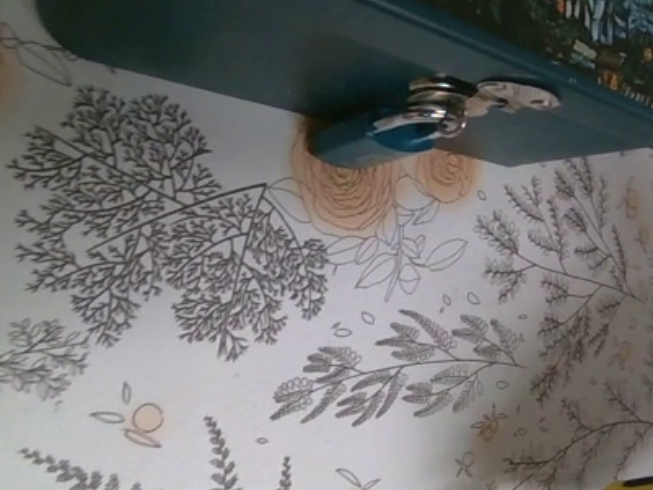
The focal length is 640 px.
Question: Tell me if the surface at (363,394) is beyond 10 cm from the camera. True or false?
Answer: True.

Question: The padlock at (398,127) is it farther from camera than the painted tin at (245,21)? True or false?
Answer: True.

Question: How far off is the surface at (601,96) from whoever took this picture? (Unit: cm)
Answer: Its depth is about 14.0 cm.

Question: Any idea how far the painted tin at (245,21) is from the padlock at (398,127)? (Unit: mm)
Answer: 56 mm

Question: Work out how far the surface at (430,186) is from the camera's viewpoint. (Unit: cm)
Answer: 21.1 cm, roughly.

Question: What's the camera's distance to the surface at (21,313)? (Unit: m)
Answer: Around 0.141 m.

